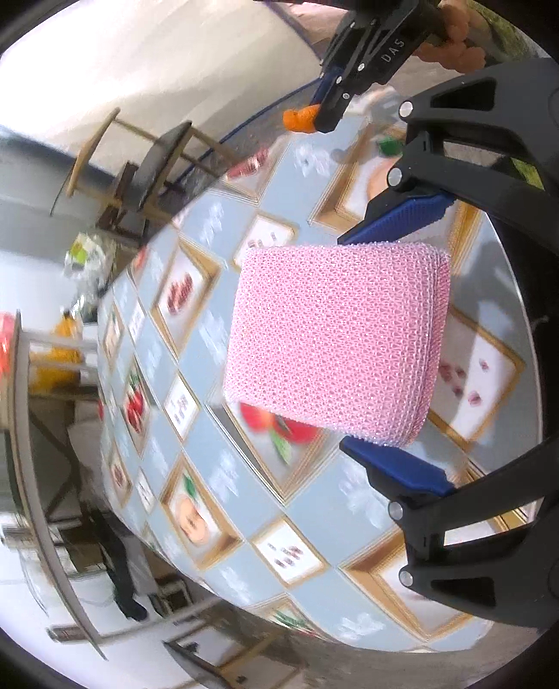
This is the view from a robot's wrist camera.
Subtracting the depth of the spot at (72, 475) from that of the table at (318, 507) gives -91.4 cm.
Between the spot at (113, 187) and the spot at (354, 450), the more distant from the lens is the spot at (113, 187).
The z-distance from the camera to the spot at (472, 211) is 12.8 cm.
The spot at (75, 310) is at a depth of 140.3 cm.
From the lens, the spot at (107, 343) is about 52.6 cm away.
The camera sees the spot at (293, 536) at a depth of 18.3 cm.
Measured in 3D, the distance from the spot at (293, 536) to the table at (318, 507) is 4.3 cm.
